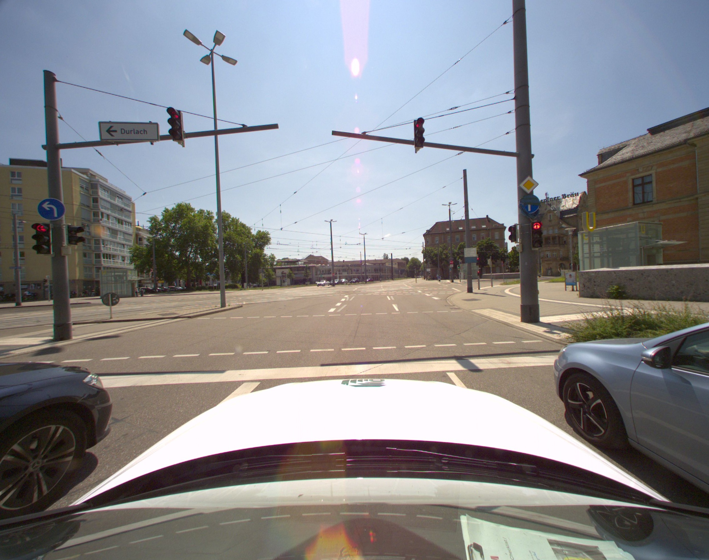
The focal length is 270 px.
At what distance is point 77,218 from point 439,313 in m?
67.2

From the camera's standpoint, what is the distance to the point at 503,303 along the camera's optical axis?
13.6 metres

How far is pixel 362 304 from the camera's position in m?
16.0

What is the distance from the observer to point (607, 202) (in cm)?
2547

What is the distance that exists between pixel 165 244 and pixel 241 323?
6030 centimetres

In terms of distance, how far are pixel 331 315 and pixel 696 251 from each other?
96.7ft

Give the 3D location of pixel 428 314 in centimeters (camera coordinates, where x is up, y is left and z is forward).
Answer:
(-149, -294, 1130)

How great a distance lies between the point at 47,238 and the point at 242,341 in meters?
65.5

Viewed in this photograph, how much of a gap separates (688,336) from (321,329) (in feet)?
24.0

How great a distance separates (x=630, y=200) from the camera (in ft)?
79.0

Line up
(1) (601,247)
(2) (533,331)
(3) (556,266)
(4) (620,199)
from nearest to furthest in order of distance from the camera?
(2) (533,331) → (1) (601,247) → (4) (620,199) → (3) (556,266)

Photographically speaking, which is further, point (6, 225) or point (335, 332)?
point (6, 225)

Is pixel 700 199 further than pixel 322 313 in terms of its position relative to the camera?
Yes

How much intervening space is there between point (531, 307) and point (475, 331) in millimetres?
5748

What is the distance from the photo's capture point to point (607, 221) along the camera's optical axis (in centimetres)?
2548

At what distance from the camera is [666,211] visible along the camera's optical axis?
2216cm

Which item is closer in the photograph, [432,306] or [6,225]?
[432,306]

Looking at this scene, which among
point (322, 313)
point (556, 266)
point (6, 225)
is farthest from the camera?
point (556, 266)

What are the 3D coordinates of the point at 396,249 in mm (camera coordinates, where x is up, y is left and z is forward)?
(4443, -5679, 40941)

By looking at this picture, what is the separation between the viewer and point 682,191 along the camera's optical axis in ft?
70.1

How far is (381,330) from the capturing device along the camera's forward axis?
7.82m

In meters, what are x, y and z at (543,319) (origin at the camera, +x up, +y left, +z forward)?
(-1.33, -6.05, 8.71)

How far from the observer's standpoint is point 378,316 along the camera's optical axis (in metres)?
10.9
